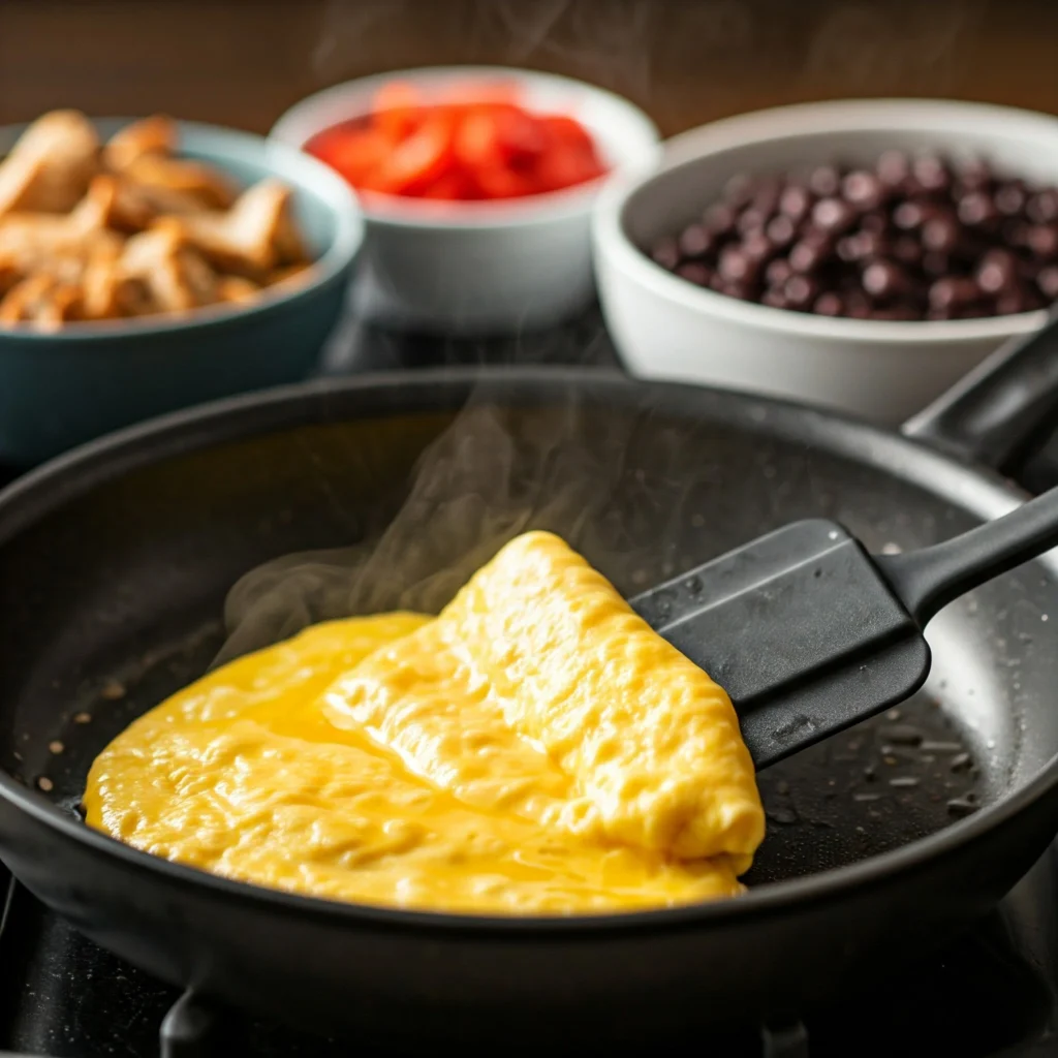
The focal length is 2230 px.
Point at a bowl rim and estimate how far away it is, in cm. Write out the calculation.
Pixel: (471, 210)
Edges: (268, 133), (652, 165)
Apparent size = sqrt((652 - 268)**2 + (165 - 133)**2) = 385 px
Actual size ~ 13.2 cm
Depth = focal length * actual size / apparent size = 2230 * 13.2 / 385 = 76.5 cm
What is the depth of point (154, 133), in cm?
75.5
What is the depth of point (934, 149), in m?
0.755
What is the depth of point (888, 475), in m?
0.583
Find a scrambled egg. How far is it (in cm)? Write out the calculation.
Pixel: (455, 759)
Edges: (90, 776), (741, 749)
Apparent size = sqrt((741 - 90)**2 + (776 - 749)**2) = 652 px
Actual size ~ 14.9 cm
Depth = focal length * actual size / apparent size = 2230 * 14.9 / 652 = 51.0 cm
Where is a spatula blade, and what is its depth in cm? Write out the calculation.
Pixel: (794, 634)
Edges: (632, 599), (925, 675)
Apparent size = sqrt((925 - 632)**2 + (675 - 599)**2) = 303 px
Actual size ~ 7.1 cm
Depth = focal length * actual size / apparent size = 2230 * 7.1 / 303 = 52.3 cm
